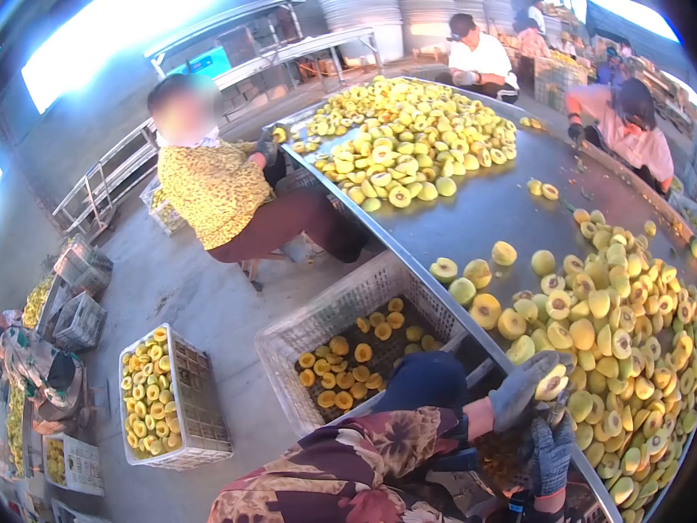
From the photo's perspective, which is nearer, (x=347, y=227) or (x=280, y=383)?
(x=280, y=383)

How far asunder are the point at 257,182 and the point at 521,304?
32.26 inches

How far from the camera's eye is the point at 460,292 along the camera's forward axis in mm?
504

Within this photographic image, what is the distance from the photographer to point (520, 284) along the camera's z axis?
52.8cm

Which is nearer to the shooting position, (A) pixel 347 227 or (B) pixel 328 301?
(B) pixel 328 301

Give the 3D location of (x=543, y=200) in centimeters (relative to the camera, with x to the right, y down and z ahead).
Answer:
(62.4, -19.4, 66.9)

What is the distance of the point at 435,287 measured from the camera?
52.5 centimetres

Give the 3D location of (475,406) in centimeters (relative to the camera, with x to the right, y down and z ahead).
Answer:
(18.1, 20.0, 30.5)

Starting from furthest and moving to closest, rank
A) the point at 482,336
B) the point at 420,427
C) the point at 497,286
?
1. the point at 497,286
2. the point at 482,336
3. the point at 420,427

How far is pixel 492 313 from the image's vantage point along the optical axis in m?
0.47

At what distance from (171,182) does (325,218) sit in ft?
1.74

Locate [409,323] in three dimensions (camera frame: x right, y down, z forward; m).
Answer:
(0.219, 0.219, 0.927)

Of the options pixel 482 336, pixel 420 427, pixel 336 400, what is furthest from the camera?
pixel 336 400

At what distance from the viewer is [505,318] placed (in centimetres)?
44.5

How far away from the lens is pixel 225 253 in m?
0.95

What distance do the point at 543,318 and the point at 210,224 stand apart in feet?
3.35

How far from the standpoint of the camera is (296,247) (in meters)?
1.29

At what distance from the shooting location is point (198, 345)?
107.2 cm

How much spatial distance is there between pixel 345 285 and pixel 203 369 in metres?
0.69

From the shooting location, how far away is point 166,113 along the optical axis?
23.67 inches

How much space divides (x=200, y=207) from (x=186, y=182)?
0.369 feet

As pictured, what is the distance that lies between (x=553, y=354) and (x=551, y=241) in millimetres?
445

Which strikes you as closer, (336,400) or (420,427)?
(420,427)
